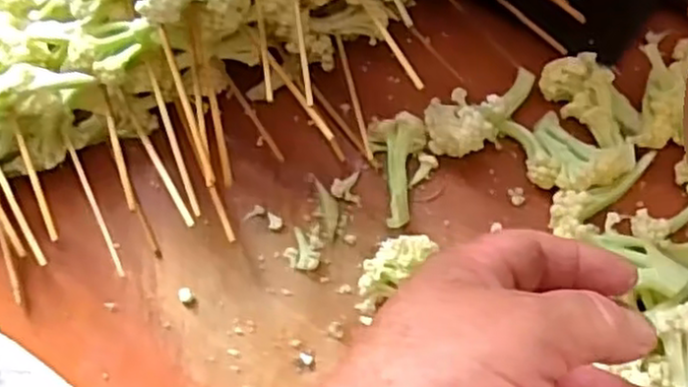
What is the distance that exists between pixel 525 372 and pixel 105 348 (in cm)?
29.0

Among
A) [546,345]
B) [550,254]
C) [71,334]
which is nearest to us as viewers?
[546,345]

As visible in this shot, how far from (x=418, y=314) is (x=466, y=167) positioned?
0.228m

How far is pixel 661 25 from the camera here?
448 millimetres

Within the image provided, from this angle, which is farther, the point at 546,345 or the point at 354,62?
the point at 354,62

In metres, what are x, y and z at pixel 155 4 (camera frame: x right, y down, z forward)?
(-0.089, -0.089, 0.352)

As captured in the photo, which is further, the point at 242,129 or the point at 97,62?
the point at 242,129

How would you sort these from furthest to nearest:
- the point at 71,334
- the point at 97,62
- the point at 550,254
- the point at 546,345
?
the point at 71,334 → the point at 97,62 → the point at 550,254 → the point at 546,345

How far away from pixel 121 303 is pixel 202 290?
1.94 inches

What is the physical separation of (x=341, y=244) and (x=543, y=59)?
16.4cm

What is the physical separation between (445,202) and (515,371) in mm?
231

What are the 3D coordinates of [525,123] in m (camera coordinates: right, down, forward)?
(0.110, -0.042, 0.440)

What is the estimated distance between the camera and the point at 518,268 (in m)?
0.262

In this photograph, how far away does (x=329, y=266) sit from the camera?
1.394 ft

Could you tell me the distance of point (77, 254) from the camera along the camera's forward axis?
0.452 m

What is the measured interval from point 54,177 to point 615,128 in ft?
1.088

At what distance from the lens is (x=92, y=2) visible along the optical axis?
1.310 feet

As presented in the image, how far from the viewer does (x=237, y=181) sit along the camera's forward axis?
44.4cm

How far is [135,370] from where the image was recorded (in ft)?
1.372

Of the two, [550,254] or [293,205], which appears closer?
[550,254]

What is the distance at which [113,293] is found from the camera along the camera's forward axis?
1.447ft

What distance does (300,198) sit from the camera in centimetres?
44.5

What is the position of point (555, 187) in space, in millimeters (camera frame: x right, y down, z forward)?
(121, -3, 413)
